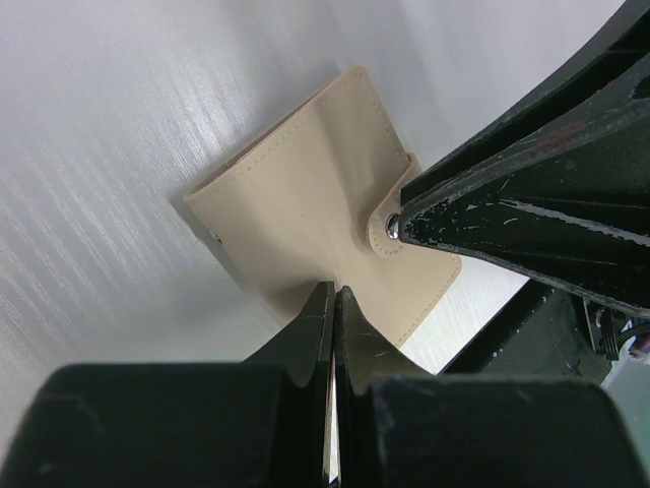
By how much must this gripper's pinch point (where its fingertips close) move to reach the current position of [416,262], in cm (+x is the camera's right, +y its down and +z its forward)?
(3.6, -1.1, 2.0)

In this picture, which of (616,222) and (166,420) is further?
(616,222)

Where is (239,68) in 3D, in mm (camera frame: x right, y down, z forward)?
(-31, -59, 133)

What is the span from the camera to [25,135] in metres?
0.105

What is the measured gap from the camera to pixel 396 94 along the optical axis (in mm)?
170

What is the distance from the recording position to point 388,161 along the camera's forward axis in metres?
0.155

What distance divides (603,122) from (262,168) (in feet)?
0.302

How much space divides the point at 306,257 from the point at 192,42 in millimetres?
79

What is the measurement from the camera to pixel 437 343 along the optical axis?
0.207 meters

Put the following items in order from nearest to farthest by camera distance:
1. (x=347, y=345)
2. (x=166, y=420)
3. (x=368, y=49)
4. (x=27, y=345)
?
1. (x=166, y=420)
2. (x=347, y=345)
3. (x=27, y=345)
4. (x=368, y=49)

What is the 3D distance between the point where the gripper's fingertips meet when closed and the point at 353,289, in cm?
1.0

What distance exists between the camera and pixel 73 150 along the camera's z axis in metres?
0.111

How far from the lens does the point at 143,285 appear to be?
4.96 inches

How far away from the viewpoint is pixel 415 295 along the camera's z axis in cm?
17.2

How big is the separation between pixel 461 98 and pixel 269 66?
3.96 inches

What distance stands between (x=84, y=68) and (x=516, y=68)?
0.202m

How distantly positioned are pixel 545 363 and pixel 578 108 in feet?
0.703

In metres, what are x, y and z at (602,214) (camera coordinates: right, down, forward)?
(0.075, -0.008, 0.108)

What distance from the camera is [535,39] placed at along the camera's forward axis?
0.710 feet

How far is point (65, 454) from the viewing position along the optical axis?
0.096 feet

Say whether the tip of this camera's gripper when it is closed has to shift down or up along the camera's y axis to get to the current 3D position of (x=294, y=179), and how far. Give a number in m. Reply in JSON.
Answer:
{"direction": "up", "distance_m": 0.041}

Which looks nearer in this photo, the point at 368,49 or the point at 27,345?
the point at 27,345

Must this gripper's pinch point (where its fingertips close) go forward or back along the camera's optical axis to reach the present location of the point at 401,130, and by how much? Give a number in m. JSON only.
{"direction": "forward", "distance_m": 0.025}

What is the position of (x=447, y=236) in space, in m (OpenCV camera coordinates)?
(0.039, -0.003, 0.133)

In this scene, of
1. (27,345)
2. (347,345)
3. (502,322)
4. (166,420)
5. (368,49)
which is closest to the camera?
(166,420)

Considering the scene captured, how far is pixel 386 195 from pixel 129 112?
3.62 inches

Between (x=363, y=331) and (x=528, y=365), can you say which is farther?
(x=528, y=365)
